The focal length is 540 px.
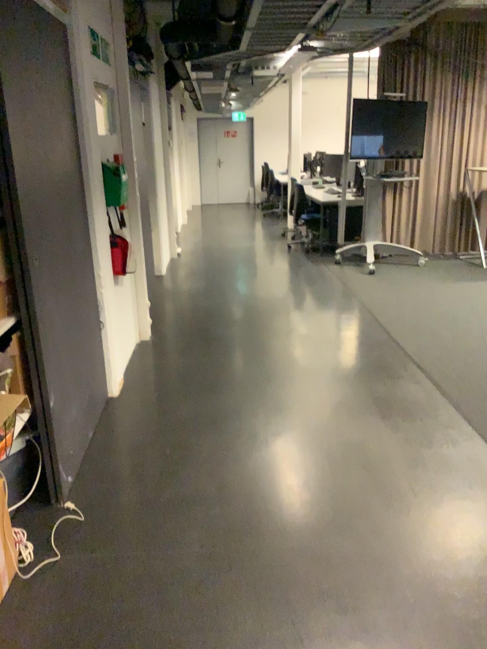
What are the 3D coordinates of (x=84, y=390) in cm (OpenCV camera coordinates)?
(-77, 36, 264)

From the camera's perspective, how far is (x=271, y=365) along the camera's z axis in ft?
12.5

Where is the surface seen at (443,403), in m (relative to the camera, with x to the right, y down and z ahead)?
(1.19, 0.51, 3.20)

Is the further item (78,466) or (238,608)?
(78,466)

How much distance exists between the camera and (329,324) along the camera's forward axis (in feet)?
15.2

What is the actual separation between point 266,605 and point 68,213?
181 cm

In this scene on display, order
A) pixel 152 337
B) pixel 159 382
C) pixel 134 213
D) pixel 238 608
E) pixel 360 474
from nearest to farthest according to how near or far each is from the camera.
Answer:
pixel 238 608 < pixel 360 474 < pixel 159 382 < pixel 134 213 < pixel 152 337

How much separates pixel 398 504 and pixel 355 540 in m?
0.31

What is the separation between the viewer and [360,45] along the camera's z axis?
13.7ft

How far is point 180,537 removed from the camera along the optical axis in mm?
2145

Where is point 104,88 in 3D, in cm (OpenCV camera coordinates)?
(-80, -132, 314)

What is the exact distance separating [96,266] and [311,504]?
167 centimetres

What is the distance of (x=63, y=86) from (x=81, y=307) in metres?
1.02

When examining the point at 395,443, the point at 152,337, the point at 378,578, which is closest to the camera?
the point at 378,578

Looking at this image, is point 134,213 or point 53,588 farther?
point 134,213

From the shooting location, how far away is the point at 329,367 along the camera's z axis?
376 centimetres

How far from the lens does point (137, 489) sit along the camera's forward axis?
2.45m

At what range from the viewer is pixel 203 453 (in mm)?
2727

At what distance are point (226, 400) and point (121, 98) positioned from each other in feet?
6.74

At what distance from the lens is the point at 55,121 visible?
2.36 metres

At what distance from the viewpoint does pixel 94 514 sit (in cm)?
229

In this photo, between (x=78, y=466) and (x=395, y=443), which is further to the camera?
(x=395, y=443)

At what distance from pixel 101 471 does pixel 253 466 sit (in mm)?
725
